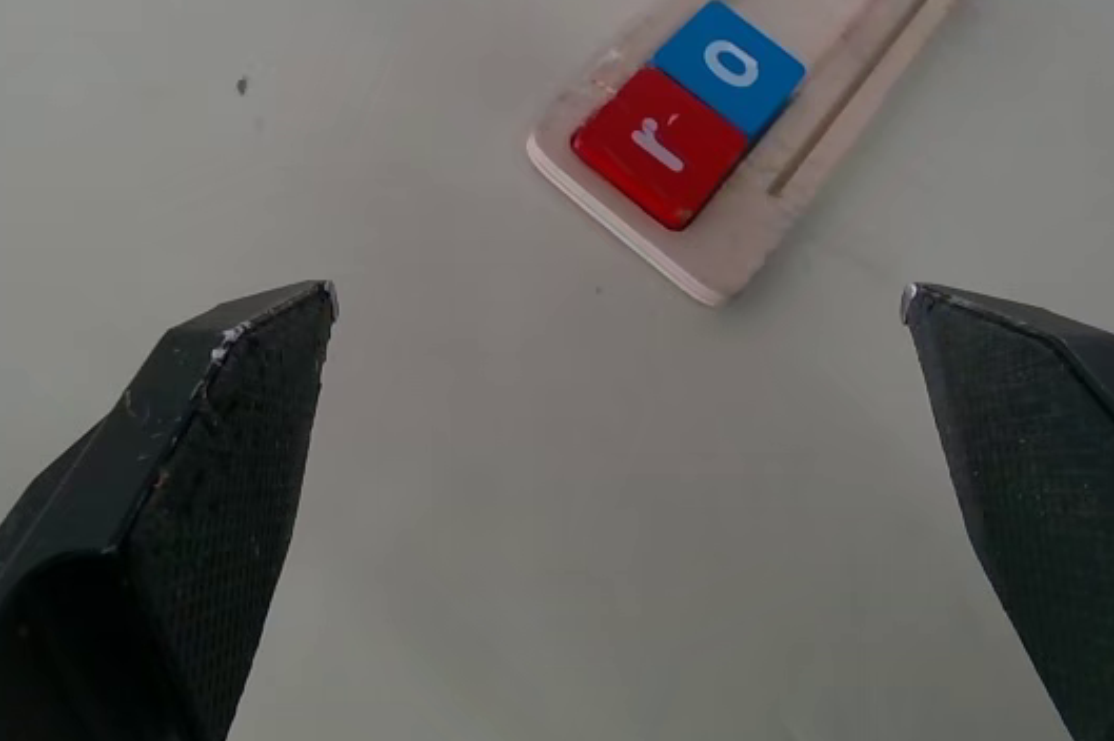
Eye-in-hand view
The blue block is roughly 3.1 centimeters across.
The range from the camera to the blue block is 20.0 centimeters.
